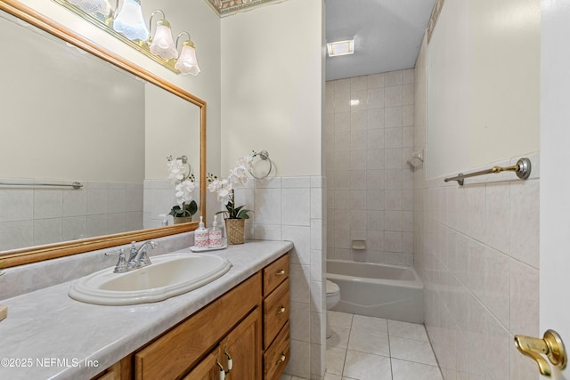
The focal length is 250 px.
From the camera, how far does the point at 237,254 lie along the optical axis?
1.29 m

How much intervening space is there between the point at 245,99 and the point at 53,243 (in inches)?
52.4

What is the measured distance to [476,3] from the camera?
1.07 m

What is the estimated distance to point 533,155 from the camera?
666 mm

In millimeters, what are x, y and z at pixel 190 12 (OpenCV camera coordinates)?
(-596, -1119, 1559)

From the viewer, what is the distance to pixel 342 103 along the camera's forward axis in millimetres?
3109

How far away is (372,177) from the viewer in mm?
3000

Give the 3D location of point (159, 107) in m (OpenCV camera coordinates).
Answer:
(-0.70, -0.46, 1.38)

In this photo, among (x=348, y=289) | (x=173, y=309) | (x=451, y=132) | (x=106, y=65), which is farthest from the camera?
(x=348, y=289)

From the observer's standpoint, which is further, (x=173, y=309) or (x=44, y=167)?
(x=44, y=167)

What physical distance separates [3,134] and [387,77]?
3194 millimetres

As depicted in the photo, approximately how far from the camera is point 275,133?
5.52ft

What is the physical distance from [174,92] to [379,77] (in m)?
2.43

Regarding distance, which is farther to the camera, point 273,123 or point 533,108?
point 273,123

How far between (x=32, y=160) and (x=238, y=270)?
0.84 m

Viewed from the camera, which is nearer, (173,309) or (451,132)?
(173,309)

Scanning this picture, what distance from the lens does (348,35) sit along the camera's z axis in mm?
2184

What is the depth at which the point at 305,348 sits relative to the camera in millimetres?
1580

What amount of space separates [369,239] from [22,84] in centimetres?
304

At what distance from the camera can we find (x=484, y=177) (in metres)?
0.98

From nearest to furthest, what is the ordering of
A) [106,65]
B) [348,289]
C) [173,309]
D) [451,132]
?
1. [173,309]
2. [106,65]
3. [451,132]
4. [348,289]

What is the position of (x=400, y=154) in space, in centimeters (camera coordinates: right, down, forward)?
(134, -41, 288)

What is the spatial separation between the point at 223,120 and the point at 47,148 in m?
1.07
